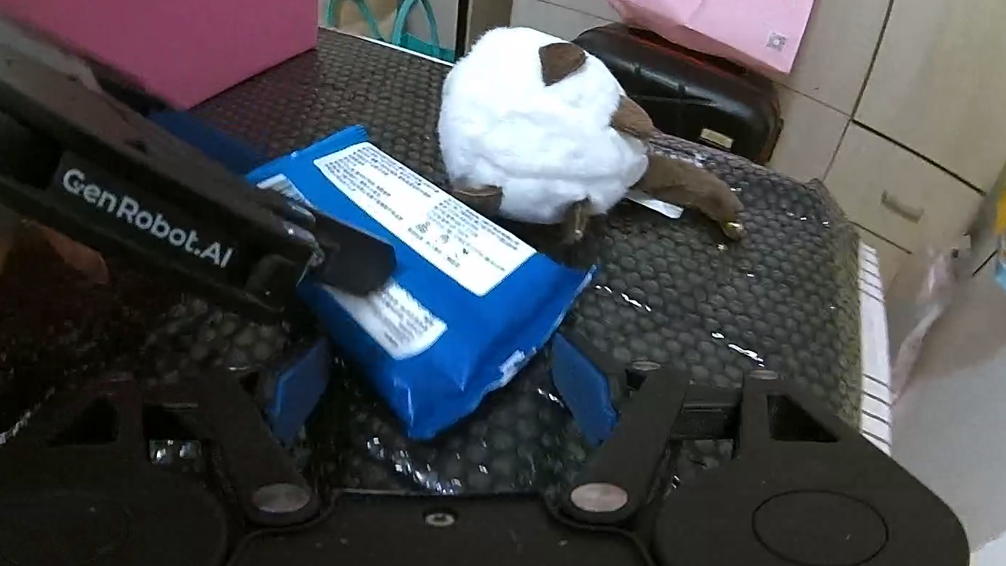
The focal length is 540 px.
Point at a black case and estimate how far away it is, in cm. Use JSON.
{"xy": [705, 99], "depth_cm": 68.8}
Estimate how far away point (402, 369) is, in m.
0.136
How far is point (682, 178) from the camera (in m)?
0.221
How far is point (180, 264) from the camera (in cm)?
9.8
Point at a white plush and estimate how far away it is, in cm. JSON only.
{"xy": [540, 142], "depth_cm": 17.9}
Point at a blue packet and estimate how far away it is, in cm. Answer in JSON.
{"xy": [472, 302], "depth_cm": 14.8}
